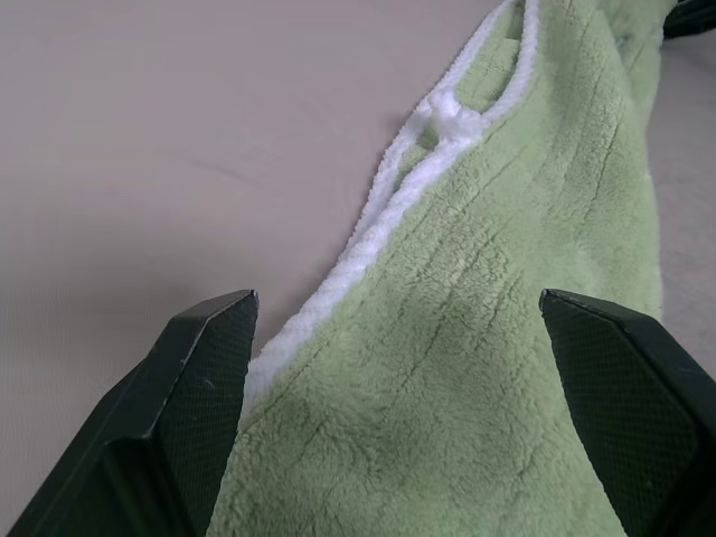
The towel seen at column 481, row 336 lies at roughly 12.4 centimetres from the camera.
Pixel column 658, row 299 has a depth from the camera of 16.4 centimetres.
The distance from the camera to pixel column 320, row 263 exceeds that to pixel column 167, row 463 by 8.8 centimetres.
In camera coordinates, pixel column 528, row 304 has a depth of 13.3 centimetres.
The estimated distance from pixel column 528, row 304 to the towel seen at column 481, row 336 is 2.1 centimetres.
The camera depth at pixel column 286, row 328 is 11.6 centimetres.
Straight-line distance, pixel column 320, row 263 to pixel column 239, row 152: 5.5 centimetres.
